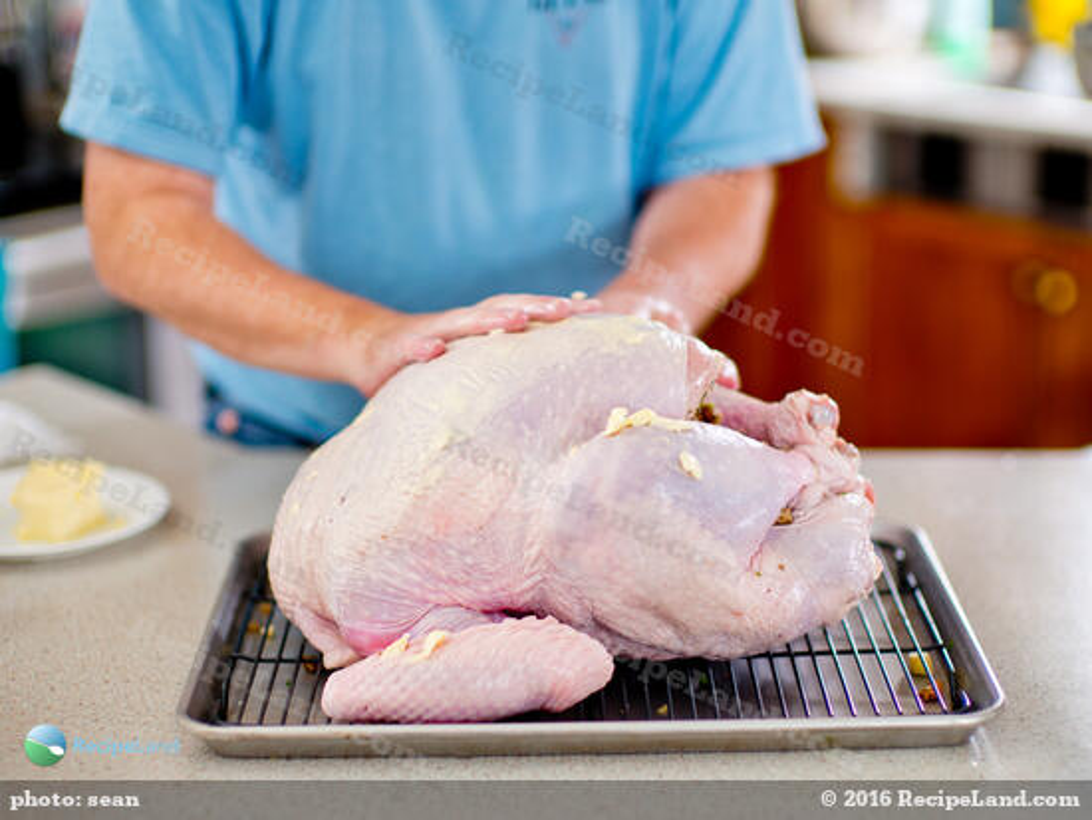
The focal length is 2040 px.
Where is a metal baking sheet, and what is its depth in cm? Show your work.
Position in the image: (644, 699)
Opposite edges: (185, 699), (989, 670)
Apparent span = √((989 - 185)² + (699 - 670)²) = 805 px
Physical span ≈ 43.5 cm
Depth = focal length × physical span / apparent span = 2040 × 43.5 / 805 = 110.2 cm
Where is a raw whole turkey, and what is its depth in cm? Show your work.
Position in the image: (562, 525)
Opposite edges: (271, 572), (860, 477)
Apparent span = √((860 - 271)² + (572 - 477)²) = 597 px
Physical span ≈ 32.6 cm
Depth = focal length × physical span / apparent span = 2040 × 32.6 / 597 = 111.4 cm
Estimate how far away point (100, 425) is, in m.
1.539
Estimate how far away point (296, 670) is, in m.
1.139
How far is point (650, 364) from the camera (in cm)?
114.7
